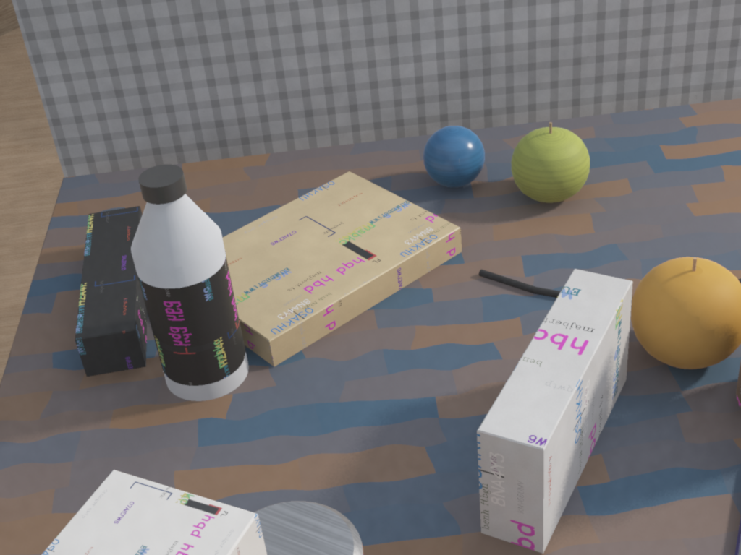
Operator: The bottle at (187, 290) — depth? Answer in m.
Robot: 0.733
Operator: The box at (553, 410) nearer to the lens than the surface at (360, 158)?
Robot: Yes.
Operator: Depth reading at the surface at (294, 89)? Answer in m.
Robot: 1.093
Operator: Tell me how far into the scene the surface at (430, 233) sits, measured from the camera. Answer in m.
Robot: 0.896
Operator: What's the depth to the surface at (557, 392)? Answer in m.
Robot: 0.635
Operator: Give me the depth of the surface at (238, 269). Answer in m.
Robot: 0.879
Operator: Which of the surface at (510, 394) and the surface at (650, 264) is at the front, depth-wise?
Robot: surface at (510, 394)
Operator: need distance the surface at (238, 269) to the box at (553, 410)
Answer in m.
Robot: 0.344
